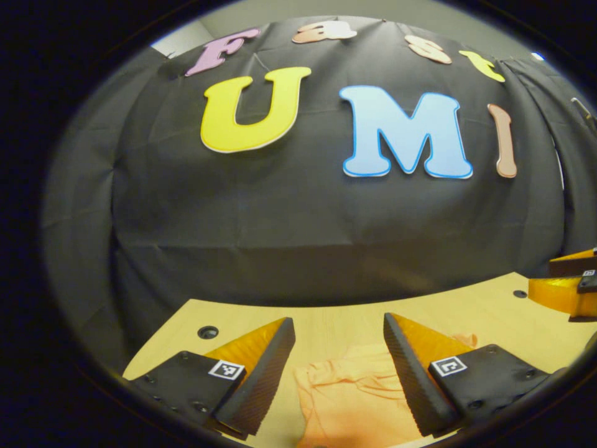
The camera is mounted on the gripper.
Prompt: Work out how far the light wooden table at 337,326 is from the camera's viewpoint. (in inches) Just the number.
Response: 15.4

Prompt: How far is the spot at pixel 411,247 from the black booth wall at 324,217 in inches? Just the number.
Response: 9.8

